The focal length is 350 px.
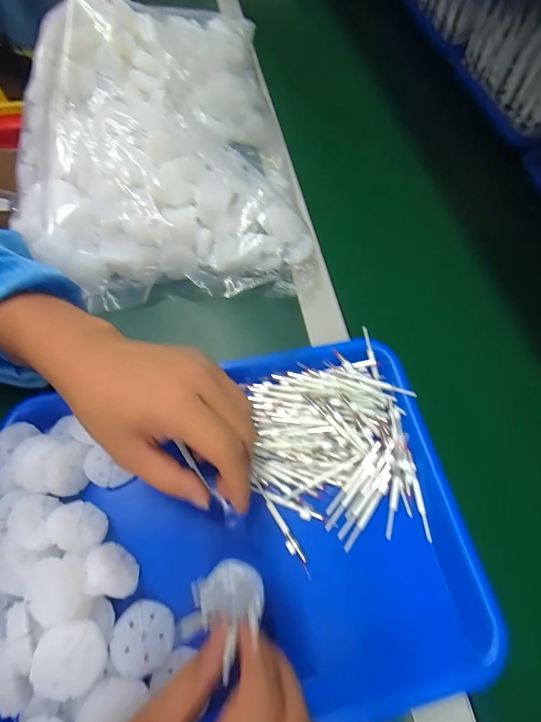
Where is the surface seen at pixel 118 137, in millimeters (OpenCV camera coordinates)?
(-160, -237, 377)

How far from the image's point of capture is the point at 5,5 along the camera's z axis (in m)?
0.78

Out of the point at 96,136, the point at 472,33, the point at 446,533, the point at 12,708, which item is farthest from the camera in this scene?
the point at 472,33

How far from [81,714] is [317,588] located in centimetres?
15.4

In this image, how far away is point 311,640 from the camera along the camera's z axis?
9.23 inches

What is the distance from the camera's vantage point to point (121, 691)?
216mm

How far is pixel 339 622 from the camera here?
24.0 cm

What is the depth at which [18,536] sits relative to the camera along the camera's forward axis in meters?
0.23

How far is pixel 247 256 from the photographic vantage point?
0.36m

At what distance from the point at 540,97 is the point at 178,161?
1.623 feet

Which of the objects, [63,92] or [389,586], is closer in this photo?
[389,586]

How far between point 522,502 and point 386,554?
58.5 cm

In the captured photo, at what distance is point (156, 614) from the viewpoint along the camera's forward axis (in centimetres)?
24.3

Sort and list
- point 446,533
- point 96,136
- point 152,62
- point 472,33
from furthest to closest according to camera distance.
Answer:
point 472,33 → point 152,62 → point 96,136 → point 446,533

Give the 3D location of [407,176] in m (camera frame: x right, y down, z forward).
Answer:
(0.381, -0.511, 0.953)

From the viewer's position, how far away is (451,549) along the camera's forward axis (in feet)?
0.84

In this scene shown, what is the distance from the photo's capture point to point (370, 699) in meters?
0.21

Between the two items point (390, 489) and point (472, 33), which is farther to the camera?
point (472, 33)

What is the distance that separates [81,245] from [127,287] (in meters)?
0.06

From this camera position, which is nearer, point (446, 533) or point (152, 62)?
point (446, 533)

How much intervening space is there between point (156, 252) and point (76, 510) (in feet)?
0.78

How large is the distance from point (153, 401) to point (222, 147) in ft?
1.10

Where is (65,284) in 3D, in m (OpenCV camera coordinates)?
(-0.167, -0.063, 0.294)
